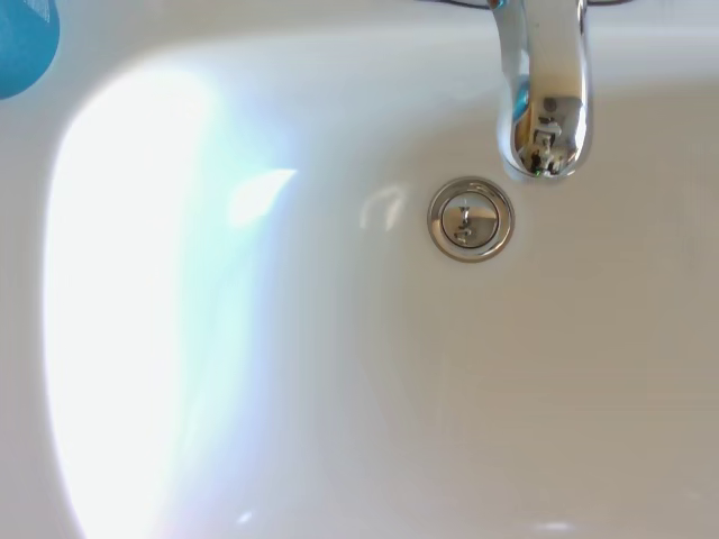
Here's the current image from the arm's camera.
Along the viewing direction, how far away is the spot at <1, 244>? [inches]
approximately 11.5 in
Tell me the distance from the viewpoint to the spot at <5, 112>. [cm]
approximately 29.3 cm
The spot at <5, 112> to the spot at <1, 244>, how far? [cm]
approximately 5.7 cm
